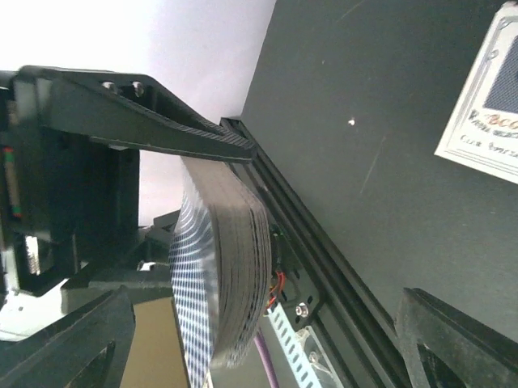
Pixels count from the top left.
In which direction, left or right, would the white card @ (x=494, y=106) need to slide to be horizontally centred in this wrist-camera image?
left

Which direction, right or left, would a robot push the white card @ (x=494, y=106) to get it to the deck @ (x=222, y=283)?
left

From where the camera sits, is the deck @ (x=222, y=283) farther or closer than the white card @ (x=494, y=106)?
closer

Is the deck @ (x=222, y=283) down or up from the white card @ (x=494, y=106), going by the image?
down

